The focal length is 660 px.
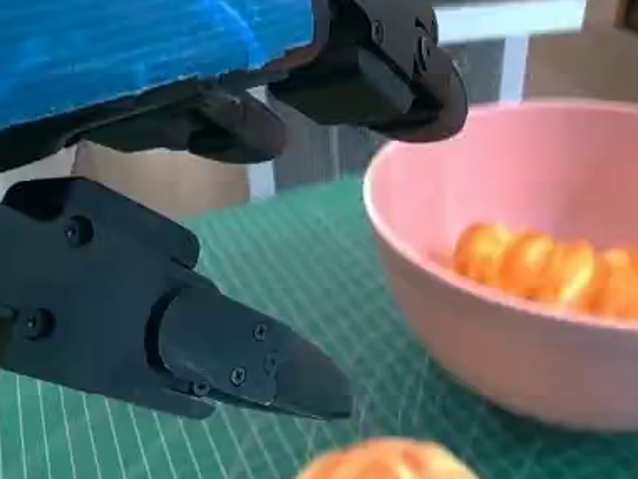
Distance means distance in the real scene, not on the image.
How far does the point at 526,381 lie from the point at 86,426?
0.653 feet

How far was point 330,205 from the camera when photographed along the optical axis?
0.477 meters

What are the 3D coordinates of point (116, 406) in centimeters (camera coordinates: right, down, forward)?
(-9.7, 8.0, 31.6)

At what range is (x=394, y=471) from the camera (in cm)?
22.1

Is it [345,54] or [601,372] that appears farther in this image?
[601,372]

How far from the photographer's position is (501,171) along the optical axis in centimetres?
34.6

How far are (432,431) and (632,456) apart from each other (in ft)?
0.279

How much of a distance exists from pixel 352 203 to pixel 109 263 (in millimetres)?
395

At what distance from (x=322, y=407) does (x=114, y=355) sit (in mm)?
45

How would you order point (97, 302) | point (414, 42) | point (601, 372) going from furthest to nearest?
point (601, 372)
point (414, 42)
point (97, 302)

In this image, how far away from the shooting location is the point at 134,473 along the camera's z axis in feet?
0.925

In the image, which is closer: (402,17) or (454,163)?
(402,17)

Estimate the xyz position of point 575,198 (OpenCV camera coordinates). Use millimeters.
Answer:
(138, -22, 350)

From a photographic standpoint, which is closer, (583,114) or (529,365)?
(529,365)

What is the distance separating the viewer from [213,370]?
0.101 m

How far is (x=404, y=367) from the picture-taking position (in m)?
0.331

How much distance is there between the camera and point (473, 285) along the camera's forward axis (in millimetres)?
219

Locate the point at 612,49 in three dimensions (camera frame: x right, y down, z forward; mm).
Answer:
(1286, -833, 2842)

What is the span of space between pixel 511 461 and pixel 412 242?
0.106 metres

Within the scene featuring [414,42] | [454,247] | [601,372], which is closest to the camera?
[414,42]

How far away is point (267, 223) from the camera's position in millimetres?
454

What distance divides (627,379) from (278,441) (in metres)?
0.151

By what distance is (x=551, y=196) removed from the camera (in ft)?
1.155
